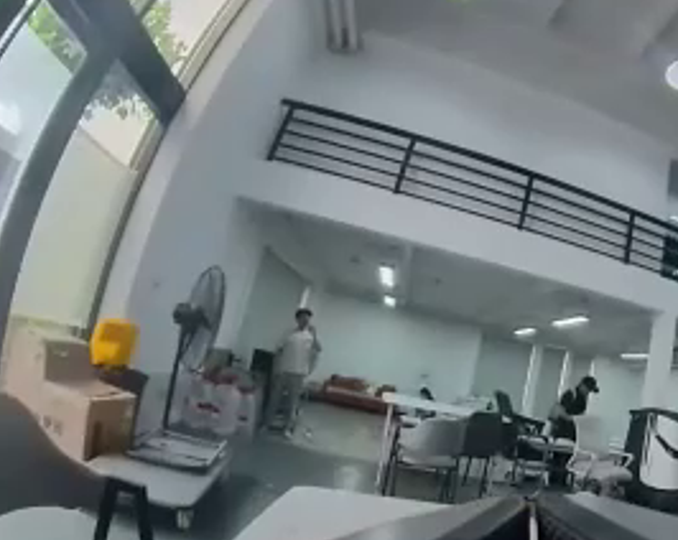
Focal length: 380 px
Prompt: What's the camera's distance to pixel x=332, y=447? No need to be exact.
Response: 487 cm

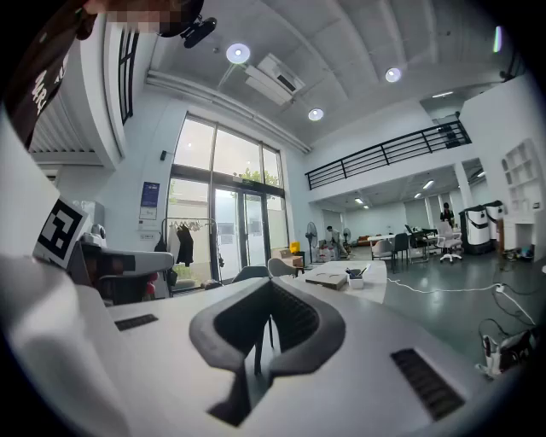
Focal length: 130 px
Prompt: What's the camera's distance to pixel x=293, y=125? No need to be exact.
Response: 518 cm

